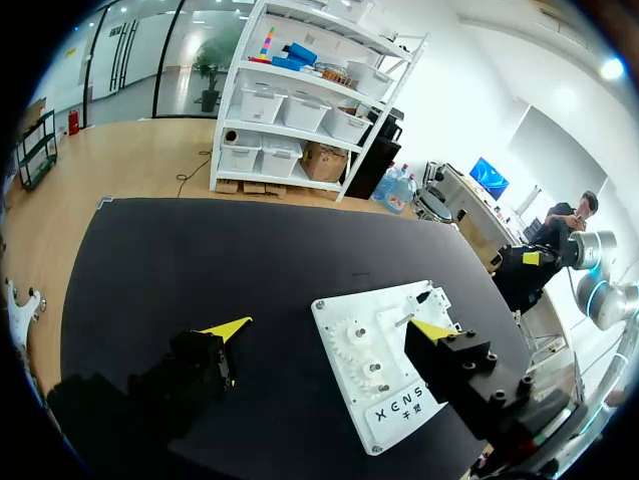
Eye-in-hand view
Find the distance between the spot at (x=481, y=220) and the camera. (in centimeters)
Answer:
208.5 cm
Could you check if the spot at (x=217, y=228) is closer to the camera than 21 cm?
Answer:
no
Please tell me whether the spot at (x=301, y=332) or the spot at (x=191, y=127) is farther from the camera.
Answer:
the spot at (x=191, y=127)
